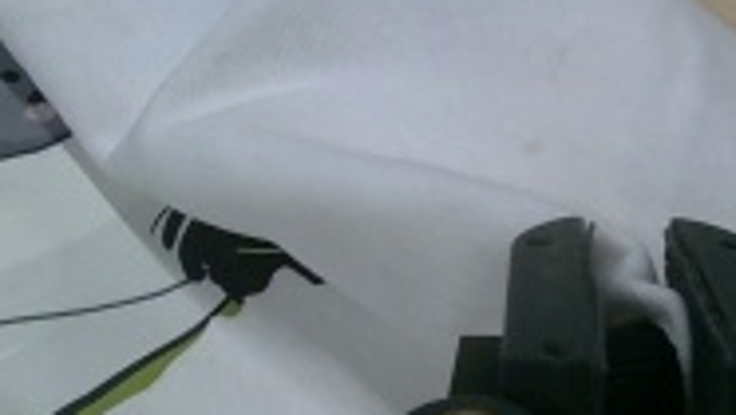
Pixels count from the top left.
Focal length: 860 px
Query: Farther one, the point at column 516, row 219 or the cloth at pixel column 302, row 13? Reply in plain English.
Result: The cloth at pixel column 302, row 13 is farther.
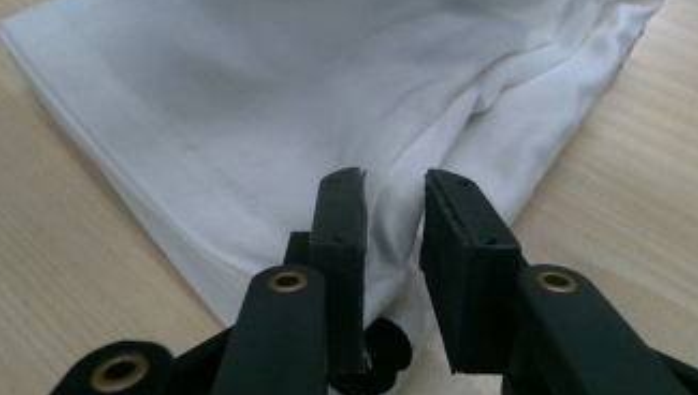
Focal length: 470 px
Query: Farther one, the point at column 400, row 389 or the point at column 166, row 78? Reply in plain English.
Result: The point at column 166, row 78 is farther.
